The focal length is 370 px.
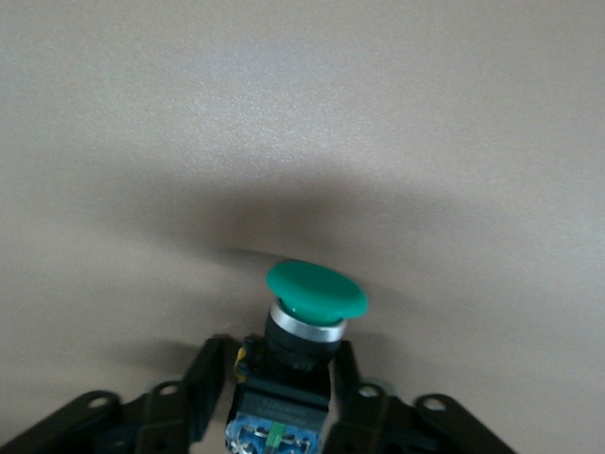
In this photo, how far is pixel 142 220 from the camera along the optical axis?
147mm

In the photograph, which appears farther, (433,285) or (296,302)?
(433,285)

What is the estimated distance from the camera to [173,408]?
0.108 meters

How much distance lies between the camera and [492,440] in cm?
9.3

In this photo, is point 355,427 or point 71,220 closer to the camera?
point 355,427

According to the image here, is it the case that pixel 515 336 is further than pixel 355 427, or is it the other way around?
pixel 515 336

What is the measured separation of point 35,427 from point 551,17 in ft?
0.723

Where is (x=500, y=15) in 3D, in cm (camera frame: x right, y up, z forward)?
(7.5, 8.2, 14.0)

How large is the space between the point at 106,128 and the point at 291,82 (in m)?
0.074

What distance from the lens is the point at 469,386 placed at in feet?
0.531

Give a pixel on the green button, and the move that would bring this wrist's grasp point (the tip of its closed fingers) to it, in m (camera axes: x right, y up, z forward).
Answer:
(315,294), offset (0.014, 0.036, -0.034)

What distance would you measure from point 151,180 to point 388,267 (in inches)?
4.03

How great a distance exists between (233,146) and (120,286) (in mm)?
75

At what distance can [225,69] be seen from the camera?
0.459 ft

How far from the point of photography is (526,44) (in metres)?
0.142

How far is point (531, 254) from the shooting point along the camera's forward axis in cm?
15.4

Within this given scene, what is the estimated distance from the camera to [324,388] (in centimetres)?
13.5

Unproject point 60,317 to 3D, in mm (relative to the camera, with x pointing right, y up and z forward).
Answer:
(-102, -37, 152)
